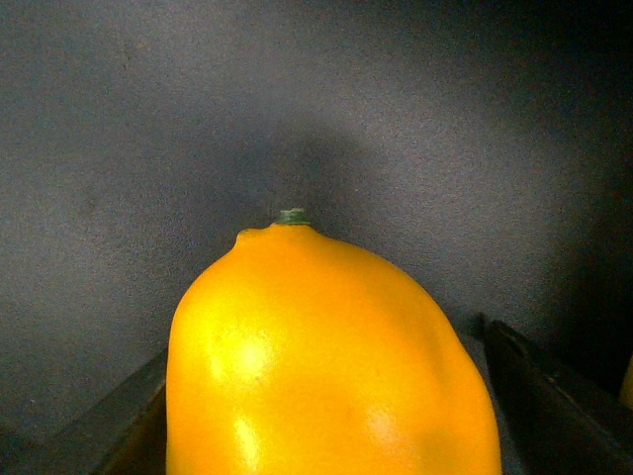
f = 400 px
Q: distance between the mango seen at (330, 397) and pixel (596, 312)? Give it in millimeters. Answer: 88
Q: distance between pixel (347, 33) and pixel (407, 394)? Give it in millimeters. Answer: 81
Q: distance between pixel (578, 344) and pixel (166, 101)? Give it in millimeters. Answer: 126
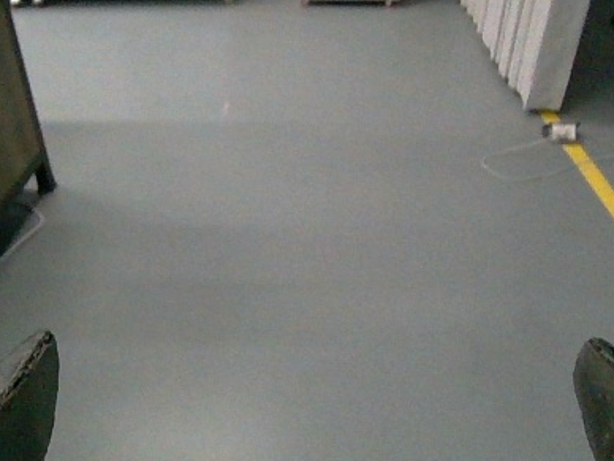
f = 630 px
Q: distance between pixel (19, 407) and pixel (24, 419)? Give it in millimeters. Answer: 3
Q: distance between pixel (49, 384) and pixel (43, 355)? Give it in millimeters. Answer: 6
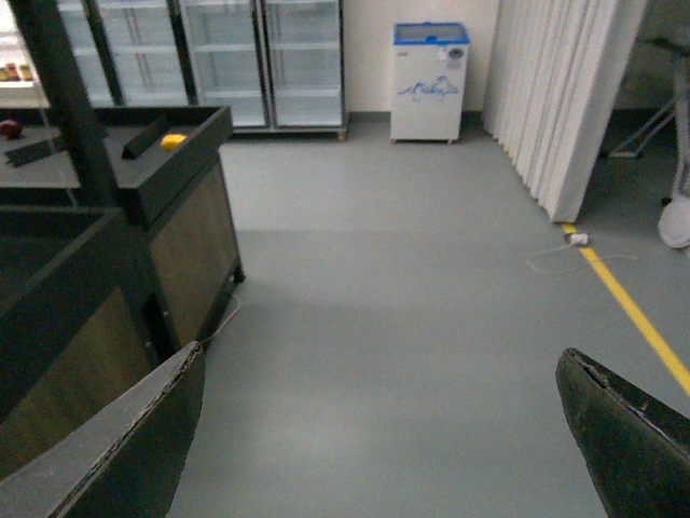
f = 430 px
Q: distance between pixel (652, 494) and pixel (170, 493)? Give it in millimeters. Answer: 89
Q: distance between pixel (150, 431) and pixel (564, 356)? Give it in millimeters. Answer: 90
